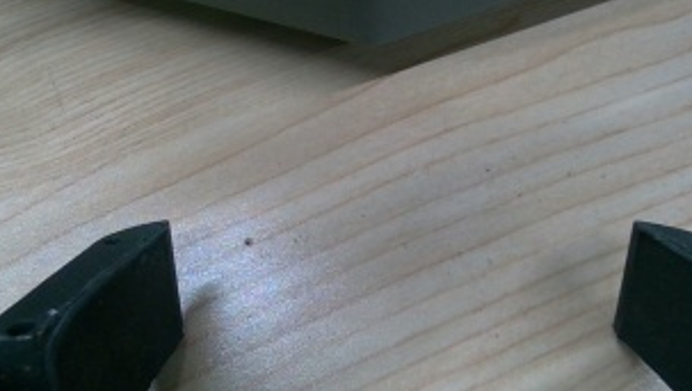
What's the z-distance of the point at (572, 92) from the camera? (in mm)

It's roughly 159 millimetres from the lens.

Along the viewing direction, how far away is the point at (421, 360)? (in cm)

Its depth is about 11.5 centimetres.

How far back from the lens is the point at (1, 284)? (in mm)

I'd say 120 millimetres.

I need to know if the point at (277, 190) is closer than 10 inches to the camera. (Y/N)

Y.

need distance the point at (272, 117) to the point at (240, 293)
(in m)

roughly 0.058 metres

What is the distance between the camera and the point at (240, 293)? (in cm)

11.7 centimetres.

